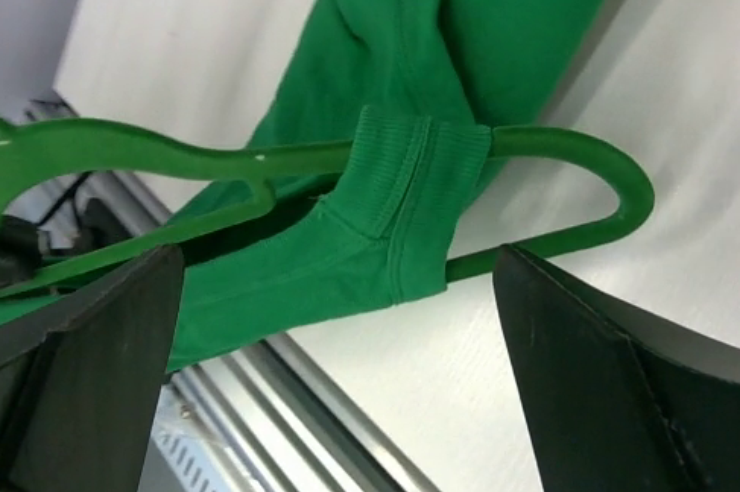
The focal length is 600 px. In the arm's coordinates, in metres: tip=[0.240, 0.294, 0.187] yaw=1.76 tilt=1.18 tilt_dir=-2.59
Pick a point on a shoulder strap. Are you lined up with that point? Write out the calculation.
Shoulder strap: at (414, 184)
Going straight down, the gripper lands at: (582, 268)
Gap right in the image ≈ -0.014 m
Gap up in the image ≈ 0.027 m
Image right, in the arm's axes = (cos(yaw), sin(yaw)) = (cos(1.76), sin(1.76)) = (-0.188, 0.982)
Image up, in the arm's axes = (-sin(yaw), cos(yaw)) = (-0.982, -0.188)
Move = gap right × image right + gap up × image up = -0.014 × (-0.188, 0.982) + 0.027 × (-0.982, -0.188) = (-0.024, -0.019) m
Goal = tip + move = (0.240, 0.294) + (-0.024, -0.019) = (0.216, 0.275) m
Distance to move = √((-0.024)² + (-0.019)²) = 0.031 m
Lined up (within 0.02 m)? 0.031 ≥ 0.02, so no
